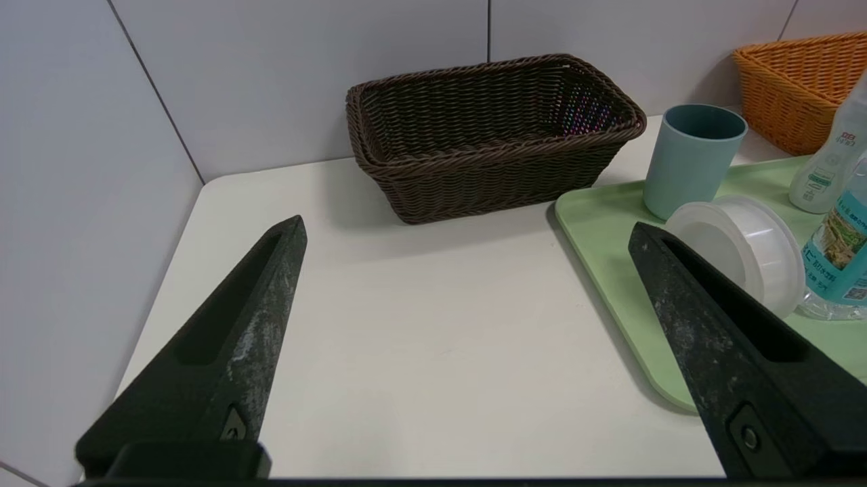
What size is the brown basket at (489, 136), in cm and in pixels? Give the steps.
True size: about 29.1 cm
Edge pixels: (356, 157), (642, 112)
Apparent size = sqrt((642 - 356)^2 + (157 - 112)^2) = 290 px
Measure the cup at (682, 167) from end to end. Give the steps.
True size: about 11.8 cm
Edge pixels: (658, 216), (713, 106)
Apparent size = sqrt((713 - 658)^2 + (216 - 106)^2) = 123 px
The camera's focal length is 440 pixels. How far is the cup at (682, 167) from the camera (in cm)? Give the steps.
Depth = focal length * true size / apparent size = 440 * 11.8 / 123 = 42.2 cm
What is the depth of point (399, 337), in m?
0.382
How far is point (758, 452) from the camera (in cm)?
7.4
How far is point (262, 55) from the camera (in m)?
0.501
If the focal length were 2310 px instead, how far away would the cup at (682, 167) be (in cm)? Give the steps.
Depth = focal length * true size / apparent size = 2310 * 11.8 / 123 = 221.6 cm
